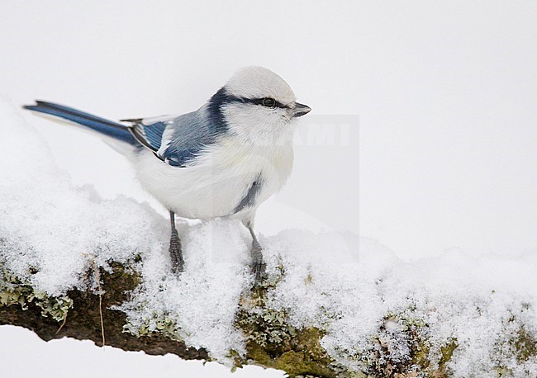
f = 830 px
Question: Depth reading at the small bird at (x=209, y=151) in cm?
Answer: Close to 32.6 centimeters.

